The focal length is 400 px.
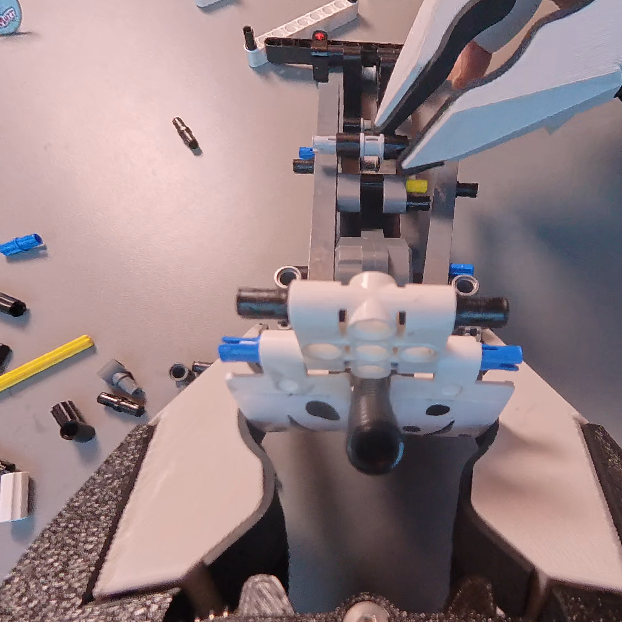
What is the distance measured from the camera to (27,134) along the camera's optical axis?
0.227 meters

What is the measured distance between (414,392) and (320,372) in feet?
0.064

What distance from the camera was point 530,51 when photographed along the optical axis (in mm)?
113

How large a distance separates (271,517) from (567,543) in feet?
0.167

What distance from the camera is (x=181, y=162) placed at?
0.216 meters

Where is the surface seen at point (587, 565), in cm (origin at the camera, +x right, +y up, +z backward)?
(4.3, -4.0, -5.1)

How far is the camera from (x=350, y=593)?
0.425ft

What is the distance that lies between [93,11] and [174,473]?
0.881ft

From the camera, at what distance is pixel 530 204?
19.3cm

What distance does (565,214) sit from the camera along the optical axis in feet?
0.623

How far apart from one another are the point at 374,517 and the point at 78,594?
0.105 meters

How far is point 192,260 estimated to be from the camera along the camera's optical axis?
0.193 meters

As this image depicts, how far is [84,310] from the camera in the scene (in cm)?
18.6

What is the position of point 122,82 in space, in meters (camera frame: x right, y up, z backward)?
(-0.088, 0.108, -0.238)

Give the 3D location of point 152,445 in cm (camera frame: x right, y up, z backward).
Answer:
(-3.2, -2.9, -8.9)

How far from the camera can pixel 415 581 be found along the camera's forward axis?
12.9 cm

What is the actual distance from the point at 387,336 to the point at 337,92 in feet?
0.430
